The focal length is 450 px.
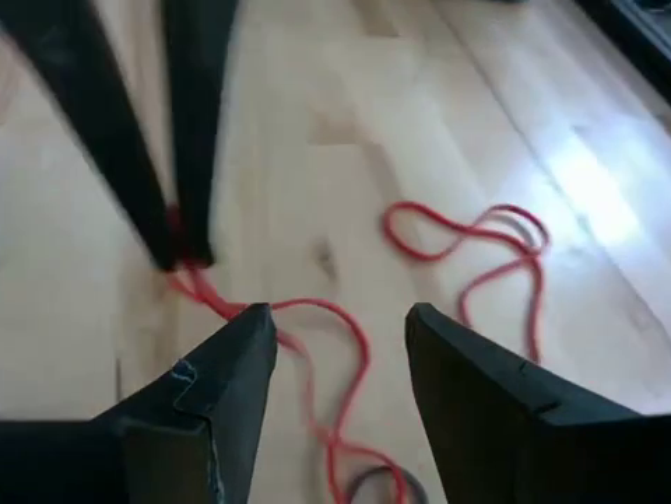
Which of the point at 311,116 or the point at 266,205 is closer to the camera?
the point at 266,205

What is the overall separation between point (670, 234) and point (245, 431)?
0.865ft

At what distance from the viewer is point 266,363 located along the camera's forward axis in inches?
3.67

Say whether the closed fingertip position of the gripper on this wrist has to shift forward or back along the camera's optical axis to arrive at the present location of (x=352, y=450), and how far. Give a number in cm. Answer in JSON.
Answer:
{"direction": "forward", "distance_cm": 4.4}

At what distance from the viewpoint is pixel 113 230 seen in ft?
0.579

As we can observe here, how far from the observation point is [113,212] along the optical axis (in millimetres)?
181

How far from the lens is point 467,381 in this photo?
0.255 feet

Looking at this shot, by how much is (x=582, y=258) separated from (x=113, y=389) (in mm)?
214

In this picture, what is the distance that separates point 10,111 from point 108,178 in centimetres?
16.5

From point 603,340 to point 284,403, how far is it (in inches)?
5.56

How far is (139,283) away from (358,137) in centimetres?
13.3

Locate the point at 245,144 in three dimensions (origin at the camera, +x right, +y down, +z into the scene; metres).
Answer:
(-0.044, -0.052, 0.218)

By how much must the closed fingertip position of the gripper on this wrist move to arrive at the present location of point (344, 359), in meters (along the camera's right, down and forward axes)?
(0.000, 0.022, 0.061)

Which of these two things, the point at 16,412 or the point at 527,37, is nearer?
the point at 16,412

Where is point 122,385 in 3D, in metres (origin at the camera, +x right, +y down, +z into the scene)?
(-0.071, 0.044, 0.147)

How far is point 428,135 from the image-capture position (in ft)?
0.830

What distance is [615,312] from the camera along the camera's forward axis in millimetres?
214

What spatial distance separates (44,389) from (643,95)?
39.2 centimetres

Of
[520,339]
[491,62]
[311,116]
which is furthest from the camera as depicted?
[491,62]

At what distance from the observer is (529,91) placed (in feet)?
0.982

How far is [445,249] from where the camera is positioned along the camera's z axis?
21.1 centimetres

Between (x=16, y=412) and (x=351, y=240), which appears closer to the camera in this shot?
(x=16, y=412)

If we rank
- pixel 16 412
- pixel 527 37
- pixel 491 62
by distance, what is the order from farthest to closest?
pixel 527 37
pixel 491 62
pixel 16 412

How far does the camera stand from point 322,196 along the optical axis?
0.694ft

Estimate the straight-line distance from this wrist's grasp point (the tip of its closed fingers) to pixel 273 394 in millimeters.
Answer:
62

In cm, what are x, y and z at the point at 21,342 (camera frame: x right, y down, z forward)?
(-10.6, 3.0, 14.6)

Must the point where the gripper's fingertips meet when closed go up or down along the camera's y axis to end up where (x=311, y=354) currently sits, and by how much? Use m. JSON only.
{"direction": "down", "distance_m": 0.020}
